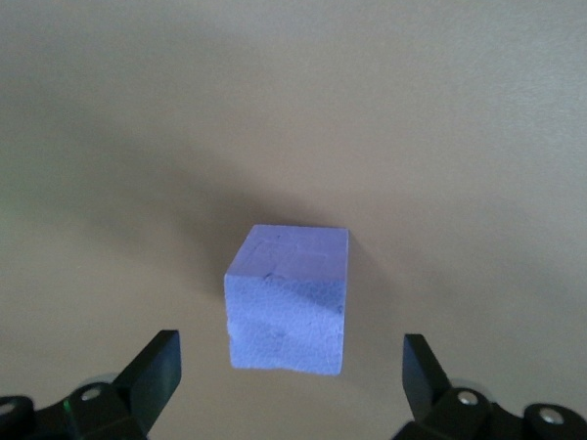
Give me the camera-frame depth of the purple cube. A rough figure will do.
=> 175 mm.
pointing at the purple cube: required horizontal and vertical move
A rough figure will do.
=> Left: 4 mm, up: 29 mm.
